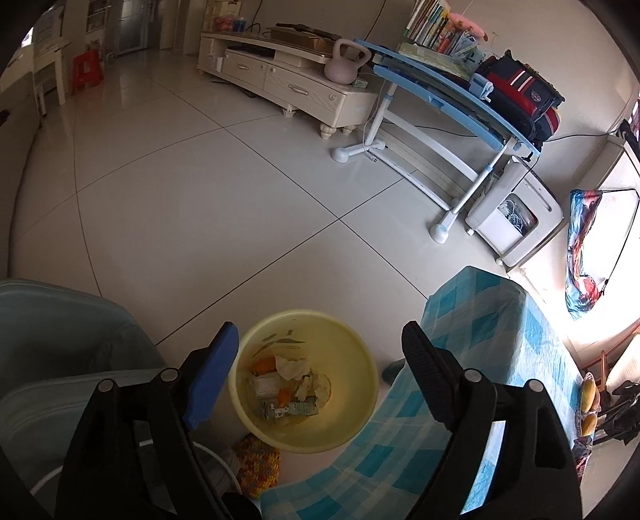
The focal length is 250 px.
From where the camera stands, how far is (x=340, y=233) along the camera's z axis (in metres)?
0.84

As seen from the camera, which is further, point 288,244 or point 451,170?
point 451,170

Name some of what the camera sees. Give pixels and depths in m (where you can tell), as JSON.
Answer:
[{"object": "trash", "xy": [286, 386], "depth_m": 0.466}, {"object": "basket", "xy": [588, 400]}, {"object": "yellow bin", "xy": [362, 416], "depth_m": 0.303}]

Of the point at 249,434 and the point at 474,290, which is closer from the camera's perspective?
the point at 474,290

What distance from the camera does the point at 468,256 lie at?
99.1cm

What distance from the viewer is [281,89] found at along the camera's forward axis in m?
1.15

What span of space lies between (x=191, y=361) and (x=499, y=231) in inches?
49.96

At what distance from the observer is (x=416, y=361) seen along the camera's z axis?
88 mm

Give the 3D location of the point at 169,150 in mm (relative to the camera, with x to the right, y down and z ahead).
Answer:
(-662, -487, 870)

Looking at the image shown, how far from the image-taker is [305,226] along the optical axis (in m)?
0.81

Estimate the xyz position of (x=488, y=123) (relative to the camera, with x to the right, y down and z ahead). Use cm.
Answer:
(61.4, -49.1, 62.9)

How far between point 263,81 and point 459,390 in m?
1.63

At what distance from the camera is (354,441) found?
34.4 centimetres

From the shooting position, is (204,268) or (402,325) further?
(402,325)

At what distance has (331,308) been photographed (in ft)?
2.19

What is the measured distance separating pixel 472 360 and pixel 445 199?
3.728 ft

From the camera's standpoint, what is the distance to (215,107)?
46.45 inches

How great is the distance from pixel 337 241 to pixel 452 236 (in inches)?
23.99
